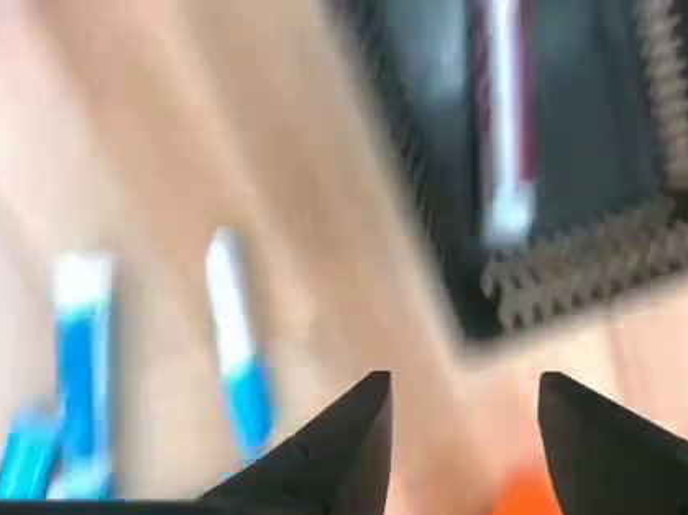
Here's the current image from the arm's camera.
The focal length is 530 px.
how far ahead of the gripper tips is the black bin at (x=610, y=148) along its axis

12 centimetres

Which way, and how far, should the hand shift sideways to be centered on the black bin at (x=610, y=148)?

Right: 6 centimetres

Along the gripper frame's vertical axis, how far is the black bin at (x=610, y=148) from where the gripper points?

Up: 4 centimetres

